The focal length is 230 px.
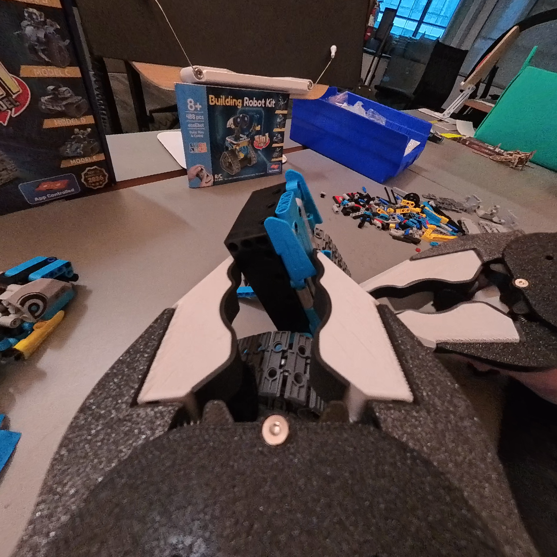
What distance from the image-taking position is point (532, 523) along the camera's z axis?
0.153 m

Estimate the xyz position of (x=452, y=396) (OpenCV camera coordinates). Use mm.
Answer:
(46, 31, 62)

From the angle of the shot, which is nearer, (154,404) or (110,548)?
(110,548)

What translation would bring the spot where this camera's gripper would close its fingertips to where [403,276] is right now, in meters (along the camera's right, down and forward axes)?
(0.091, 0.013, 0.018)

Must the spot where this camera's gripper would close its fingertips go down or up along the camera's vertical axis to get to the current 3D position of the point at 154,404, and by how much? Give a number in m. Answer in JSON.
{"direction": "down", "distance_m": 0.047}

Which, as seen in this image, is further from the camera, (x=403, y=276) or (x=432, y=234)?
(x=432, y=234)

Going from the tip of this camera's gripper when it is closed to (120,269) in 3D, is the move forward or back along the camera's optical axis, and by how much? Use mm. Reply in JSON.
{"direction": "forward", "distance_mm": 90}

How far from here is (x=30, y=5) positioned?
18.6 cm

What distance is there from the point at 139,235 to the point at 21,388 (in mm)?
173

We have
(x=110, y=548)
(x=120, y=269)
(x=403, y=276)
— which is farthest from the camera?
(x=120, y=269)

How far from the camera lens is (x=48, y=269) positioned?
0.186 meters

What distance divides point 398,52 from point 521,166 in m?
5.683

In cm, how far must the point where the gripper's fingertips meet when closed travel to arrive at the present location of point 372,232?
28.6

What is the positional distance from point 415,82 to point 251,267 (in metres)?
6.750

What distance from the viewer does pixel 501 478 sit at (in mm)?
48

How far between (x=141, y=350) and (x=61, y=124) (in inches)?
12.26

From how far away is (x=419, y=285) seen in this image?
16.8 cm

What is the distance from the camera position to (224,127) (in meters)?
0.343

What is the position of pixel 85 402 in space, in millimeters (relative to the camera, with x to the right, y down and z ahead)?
(-50, 32, 60)

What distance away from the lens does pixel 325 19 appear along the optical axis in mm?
370

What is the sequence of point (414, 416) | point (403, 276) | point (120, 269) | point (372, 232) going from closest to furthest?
1. point (414, 416)
2. point (403, 276)
3. point (120, 269)
4. point (372, 232)

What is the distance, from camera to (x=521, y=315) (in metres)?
0.137

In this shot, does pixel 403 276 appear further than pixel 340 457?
Yes

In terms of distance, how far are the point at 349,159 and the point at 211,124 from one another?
1.100 feet

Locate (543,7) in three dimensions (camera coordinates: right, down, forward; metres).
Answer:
(4.758, -4.872, 4.195)

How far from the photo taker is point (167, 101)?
2.348 m
